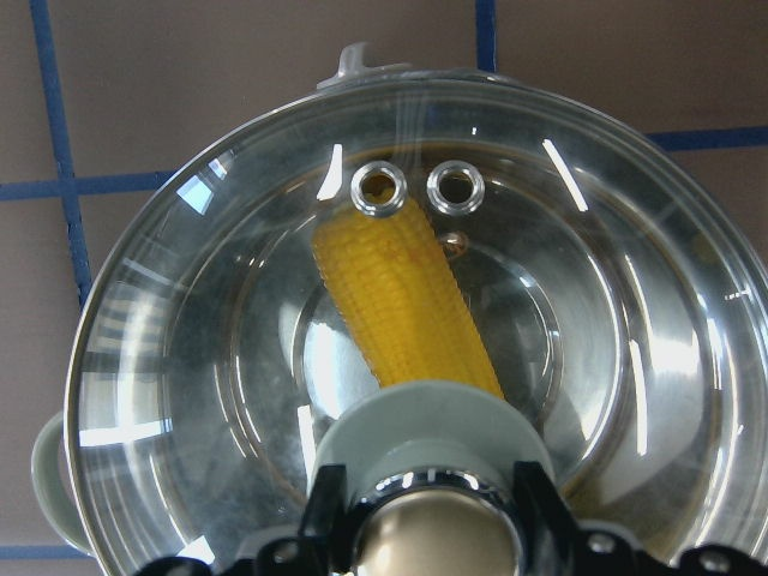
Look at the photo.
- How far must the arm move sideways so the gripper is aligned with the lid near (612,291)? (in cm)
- 8.7cm right
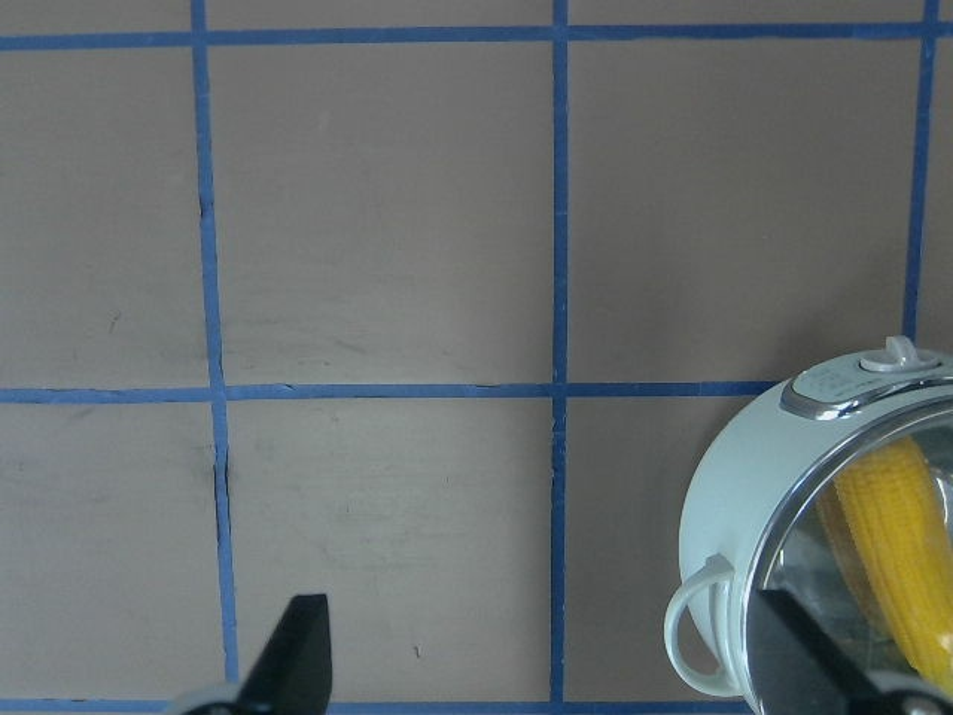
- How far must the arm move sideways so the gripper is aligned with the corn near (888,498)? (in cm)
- 21.9cm right
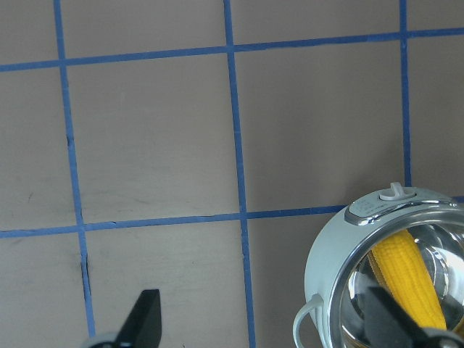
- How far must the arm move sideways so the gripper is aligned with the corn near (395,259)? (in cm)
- 17.7cm right
